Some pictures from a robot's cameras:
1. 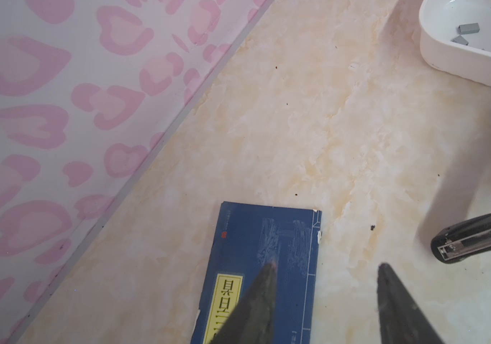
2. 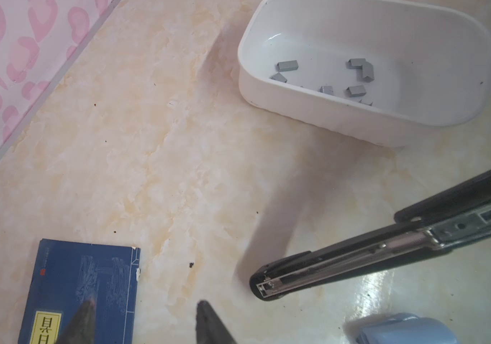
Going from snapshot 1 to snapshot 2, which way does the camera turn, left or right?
Right.

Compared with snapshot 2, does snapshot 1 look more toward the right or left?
Left.

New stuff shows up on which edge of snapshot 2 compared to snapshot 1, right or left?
Right.

